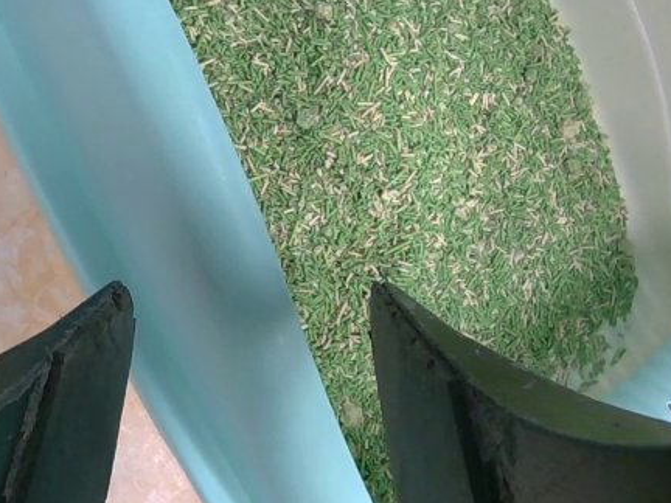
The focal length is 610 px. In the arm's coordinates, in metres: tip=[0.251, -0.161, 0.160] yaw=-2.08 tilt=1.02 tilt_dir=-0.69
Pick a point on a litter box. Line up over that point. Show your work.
Litter box: at (62, 14)
Going straight down, the gripper lands at: (252, 299)
Gap right in the picture ≈ -0.047 m
Gap up in the picture ≈ 0.070 m
Picture right, in the arm's axes = (cos(yaw), sin(yaw)) = (cos(-2.08), sin(-2.08)) = (-0.487, -0.873)
Picture up, in the arm's axes = (-sin(yaw), cos(yaw)) = (0.873, -0.487)
Move = gap right × picture right + gap up × picture up = -0.047 × (-0.487, -0.873) + 0.070 × (0.873, -0.487) = (0.084, 0.007) m
Goal = tip + move = (0.251, -0.161) + (0.084, 0.007) = (0.335, -0.154) m
Length of the move = √(0.084² + 0.007²) = 0.084 m
Lined up to begin with (within 0.02 m)? 0.084 ≥ 0.02, so no
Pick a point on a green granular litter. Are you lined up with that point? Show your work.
Green granular litter: at (390, 65)
Going straight down, the gripper lands at: (252, 299)
Gap right in the picture ≈ 0.103 m
Gap up in the picture ≈ 0.115 m
Picture right, in the arm's axes = (cos(yaw), sin(yaw)) = (cos(-2.08), sin(-2.08)) = (-0.487, -0.873)
Picture up, in the arm's axes = (-sin(yaw), cos(yaw)) = (0.873, -0.487)
Move = gap right × picture right + gap up × picture up = 0.103 × (-0.487, -0.873) + 0.115 × (0.873, -0.487) = (0.050, -0.146) m
Goal = tip + move = (0.251, -0.161) + (0.050, -0.146) = (0.301, -0.307) m
Length of the move = √(0.050² + (-0.146)²) = 0.154 m
Lined up (within 0.02 m)? 0.154 ≥ 0.02, so no
